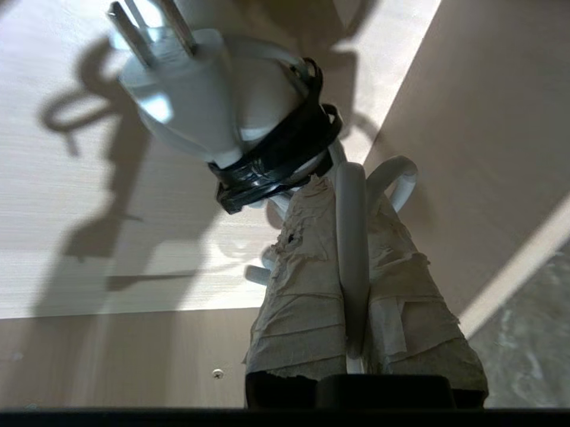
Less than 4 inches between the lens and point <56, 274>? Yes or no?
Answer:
no
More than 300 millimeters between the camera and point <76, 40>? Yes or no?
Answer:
no
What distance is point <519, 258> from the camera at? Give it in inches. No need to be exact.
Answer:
5 inches
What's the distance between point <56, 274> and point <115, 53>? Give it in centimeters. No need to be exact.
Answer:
16 centimeters
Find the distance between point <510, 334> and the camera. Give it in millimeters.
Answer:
269 millimeters
